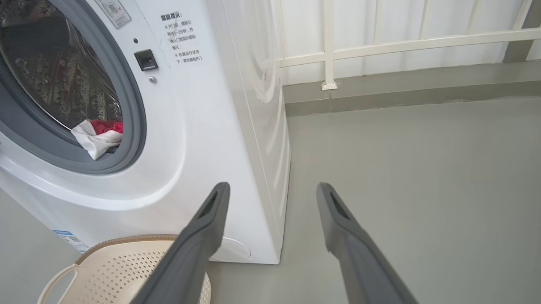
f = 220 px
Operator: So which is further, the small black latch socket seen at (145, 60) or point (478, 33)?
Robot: point (478, 33)
